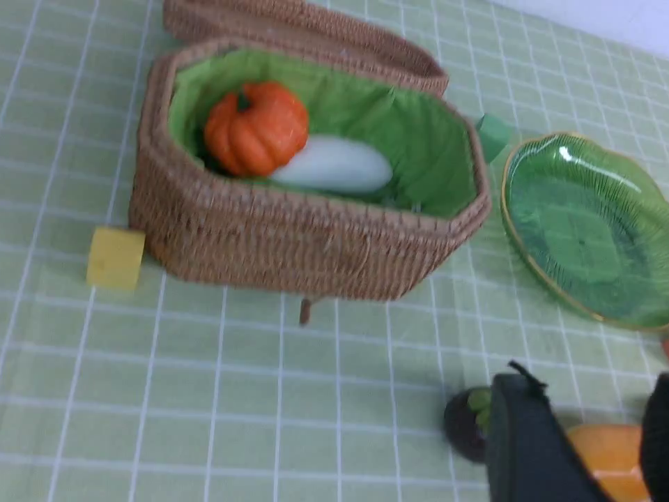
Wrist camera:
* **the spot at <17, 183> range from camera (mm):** 490
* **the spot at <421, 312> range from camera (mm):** 575
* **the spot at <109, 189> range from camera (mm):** 516
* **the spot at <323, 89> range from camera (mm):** 521
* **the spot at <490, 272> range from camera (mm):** 633
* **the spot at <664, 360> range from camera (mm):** 665
